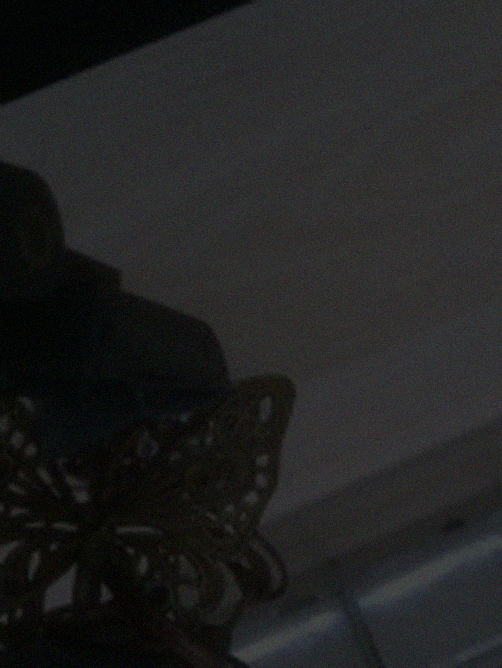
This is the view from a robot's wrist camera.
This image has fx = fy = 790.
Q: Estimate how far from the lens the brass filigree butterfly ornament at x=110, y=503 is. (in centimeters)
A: 10.1
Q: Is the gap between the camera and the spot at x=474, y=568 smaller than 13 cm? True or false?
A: false
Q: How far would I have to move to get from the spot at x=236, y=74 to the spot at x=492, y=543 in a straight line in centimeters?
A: 16.0
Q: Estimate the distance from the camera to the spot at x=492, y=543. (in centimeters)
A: 23.3
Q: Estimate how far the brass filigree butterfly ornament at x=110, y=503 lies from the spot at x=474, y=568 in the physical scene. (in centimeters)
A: 16.4
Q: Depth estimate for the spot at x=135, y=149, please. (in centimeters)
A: 24.1
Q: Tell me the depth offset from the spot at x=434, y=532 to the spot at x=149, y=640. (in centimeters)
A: -14.1
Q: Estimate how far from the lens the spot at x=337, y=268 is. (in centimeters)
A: 24.0
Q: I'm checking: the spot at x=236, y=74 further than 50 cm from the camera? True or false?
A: false
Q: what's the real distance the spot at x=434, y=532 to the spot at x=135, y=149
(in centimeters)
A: 14.5
